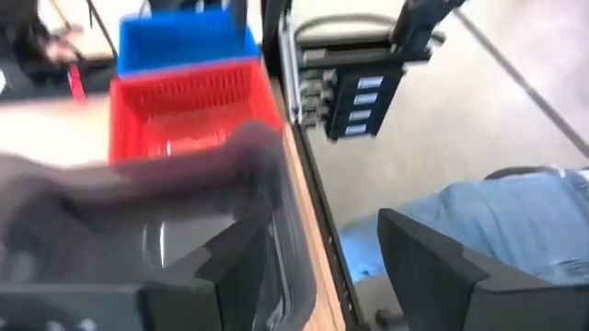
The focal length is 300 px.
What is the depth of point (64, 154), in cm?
38.4
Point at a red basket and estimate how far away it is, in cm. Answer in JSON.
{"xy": [179, 108], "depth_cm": 35.4}
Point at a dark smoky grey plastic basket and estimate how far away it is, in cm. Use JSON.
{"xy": [117, 265], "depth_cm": 26.8}
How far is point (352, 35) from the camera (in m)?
0.546
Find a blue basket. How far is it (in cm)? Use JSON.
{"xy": [172, 39], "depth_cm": 41.3}
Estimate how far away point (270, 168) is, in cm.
26.1
